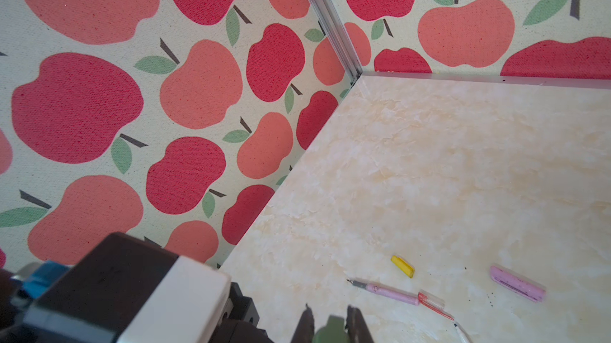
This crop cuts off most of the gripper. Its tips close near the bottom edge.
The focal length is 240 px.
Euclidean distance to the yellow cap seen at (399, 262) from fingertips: 32.4cm
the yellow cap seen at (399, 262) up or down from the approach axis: down
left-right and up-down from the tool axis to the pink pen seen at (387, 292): 9.3cm right, then 22.4cm down
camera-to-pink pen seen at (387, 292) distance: 37.7cm
